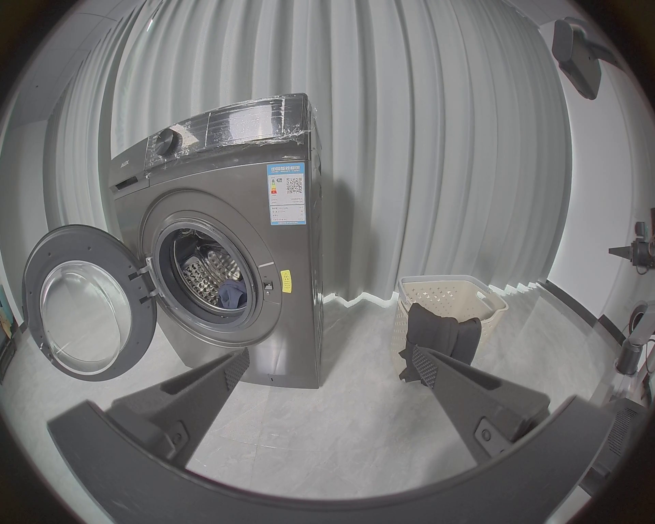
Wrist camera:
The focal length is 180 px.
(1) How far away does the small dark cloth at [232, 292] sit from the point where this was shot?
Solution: Around 52.7 centimeters.
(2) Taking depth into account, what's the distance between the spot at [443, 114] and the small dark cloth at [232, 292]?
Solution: Straight line: 121.8 centimeters.
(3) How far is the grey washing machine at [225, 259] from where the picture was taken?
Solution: Somewhere near 68.9 centimeters.
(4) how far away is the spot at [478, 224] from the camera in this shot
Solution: Roughly 86.8 centimeters.
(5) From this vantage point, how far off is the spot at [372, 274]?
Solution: It's about 106.7 centimeters away.
